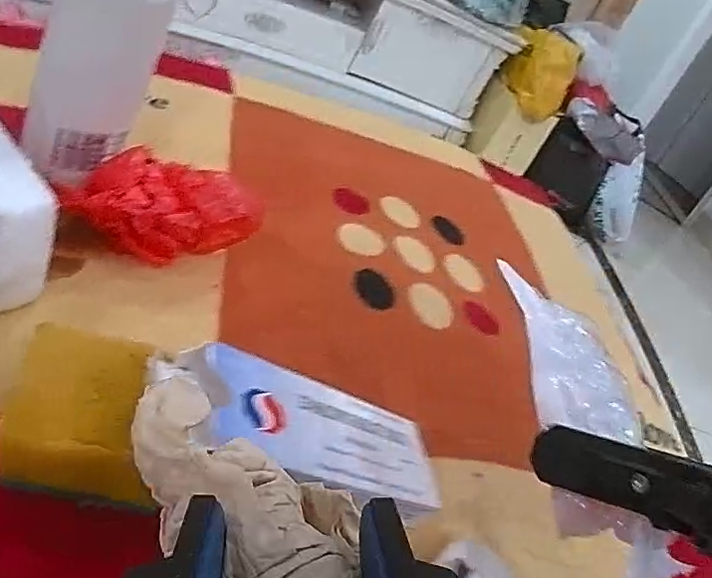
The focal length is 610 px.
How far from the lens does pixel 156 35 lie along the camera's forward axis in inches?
11.11

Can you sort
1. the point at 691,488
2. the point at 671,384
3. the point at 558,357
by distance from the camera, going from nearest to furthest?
1. the point at 691,488
2. the point at 558,357
3. the point at 671,384

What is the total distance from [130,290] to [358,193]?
0.701ft

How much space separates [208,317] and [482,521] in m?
0.165

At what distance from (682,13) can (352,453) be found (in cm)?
244.5

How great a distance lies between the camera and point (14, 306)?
0.783 ft

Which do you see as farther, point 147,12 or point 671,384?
point 671,384

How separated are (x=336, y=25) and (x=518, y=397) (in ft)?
5.025

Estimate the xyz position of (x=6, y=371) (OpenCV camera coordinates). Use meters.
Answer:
(-0.141, 0.031, 0.219)

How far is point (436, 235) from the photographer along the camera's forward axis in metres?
0.456

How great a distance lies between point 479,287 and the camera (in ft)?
1.409

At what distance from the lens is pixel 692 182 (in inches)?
148.27

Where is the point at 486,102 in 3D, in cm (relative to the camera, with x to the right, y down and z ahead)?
(41.4, -58.9, 184.4)

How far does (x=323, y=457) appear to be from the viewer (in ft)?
0.692

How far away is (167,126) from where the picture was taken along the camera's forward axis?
40.6 centimetres

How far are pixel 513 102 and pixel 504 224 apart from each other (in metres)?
1.379

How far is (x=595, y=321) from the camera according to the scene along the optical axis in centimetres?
48.7

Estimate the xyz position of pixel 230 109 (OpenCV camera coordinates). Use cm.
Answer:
(-9.5, -14.3, 46.3)

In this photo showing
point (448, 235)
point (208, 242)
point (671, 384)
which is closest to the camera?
point (208, 242)

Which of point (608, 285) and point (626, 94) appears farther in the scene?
point (626, 94)

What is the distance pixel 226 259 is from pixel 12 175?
0.134 m

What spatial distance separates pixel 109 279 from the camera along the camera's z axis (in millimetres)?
281
